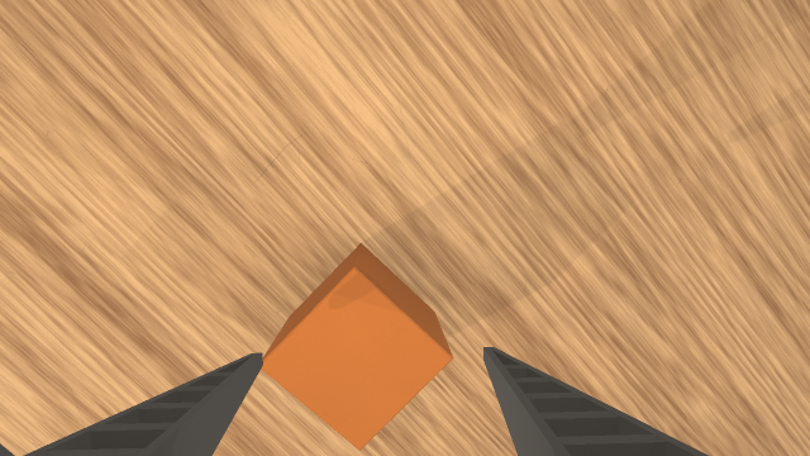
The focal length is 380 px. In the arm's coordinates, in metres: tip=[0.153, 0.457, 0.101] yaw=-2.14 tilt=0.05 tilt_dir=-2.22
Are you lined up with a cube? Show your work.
Cube: at (358, 348)
Where the gripper would land: (373, 337)
Error right in the picture ≈ -0.006 m
Error up in the picture ≈ -0.004 m
Picture right, in the arm's axes = (cos(yaw), sin(yaw)) = (cos(-2.14), sin(-2.14)) = (-0.539, -0.842)
Picture up, in the arm's axes = (-sin(yaw), cos(yaw)) = (0.842, -0.539)
Move = error right · picture right + error up · picture up = -0.006 · (-0.539, -0.842) + (-0.004) · (0.842, -0.539) = (0.000, 0.007) m
New position = tip + move = (0.153, 0.457) + (0.000, 0.007) = (0.153, 0.464) m
Distance to move = √(0.000² + 0.007²) = 0.007 m
Lined up (within 0.02 m)? 0.007 < 0.02, so yes
